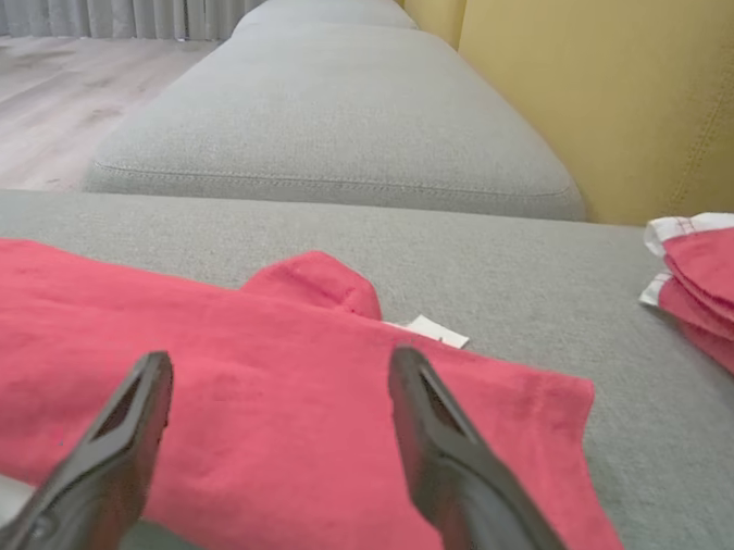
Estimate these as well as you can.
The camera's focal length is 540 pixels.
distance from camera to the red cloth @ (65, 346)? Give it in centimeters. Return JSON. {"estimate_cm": 14.5}
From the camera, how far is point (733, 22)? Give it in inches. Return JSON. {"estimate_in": 19.2}
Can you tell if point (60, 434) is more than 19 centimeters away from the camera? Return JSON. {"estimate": false}
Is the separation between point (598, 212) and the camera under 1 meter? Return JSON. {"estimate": true}
